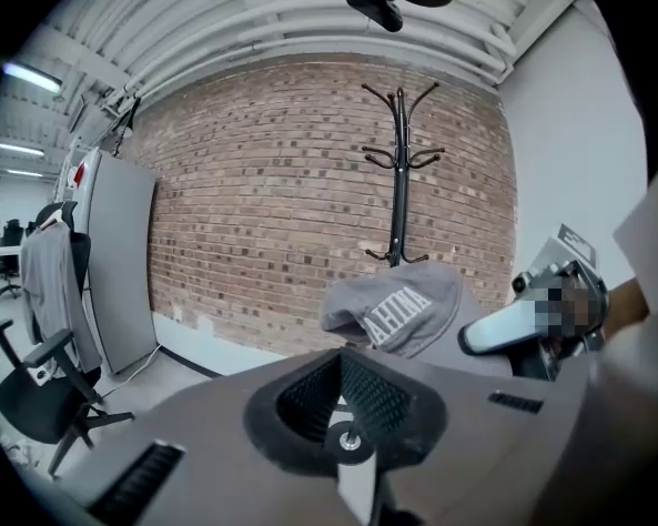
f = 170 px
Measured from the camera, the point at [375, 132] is 79.6 centimeters away.
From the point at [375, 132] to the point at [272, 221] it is 78.0 centimeters.
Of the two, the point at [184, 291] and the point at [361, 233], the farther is the point at [184, 291].
